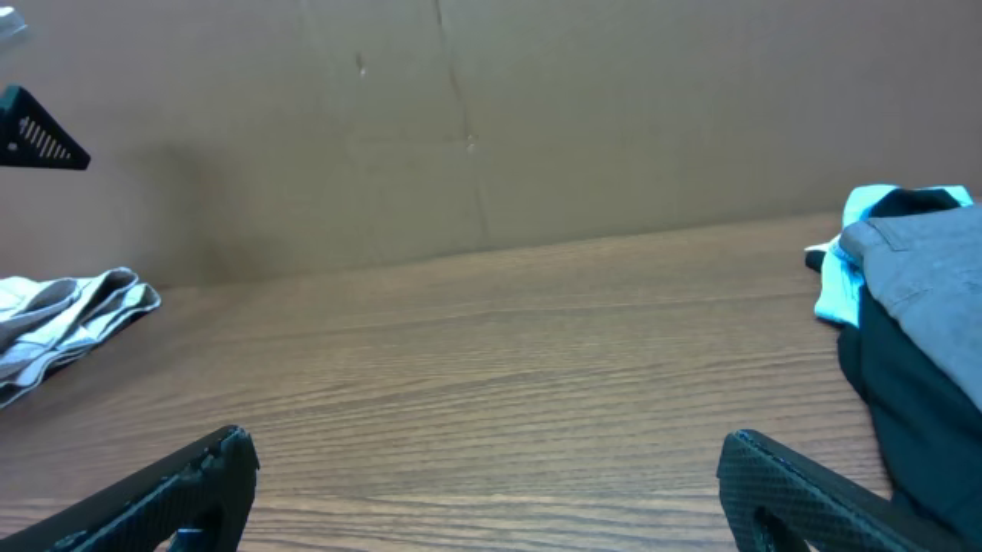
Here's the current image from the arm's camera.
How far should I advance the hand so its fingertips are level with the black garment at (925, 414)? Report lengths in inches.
Looks like 5.8 in.

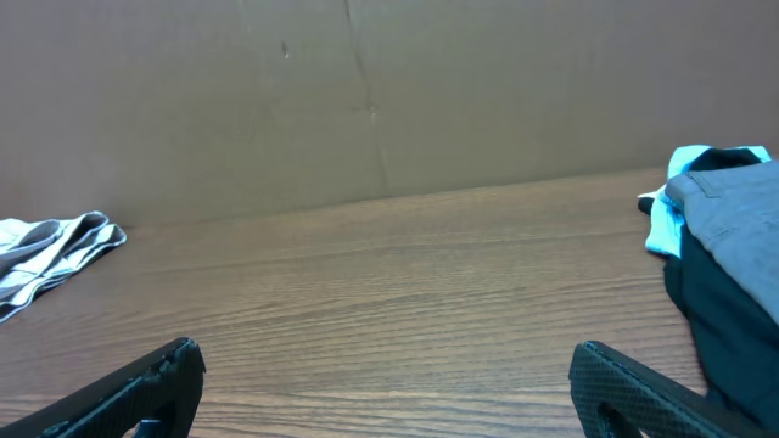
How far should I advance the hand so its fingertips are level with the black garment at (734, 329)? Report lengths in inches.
Looks like 5.8 in.

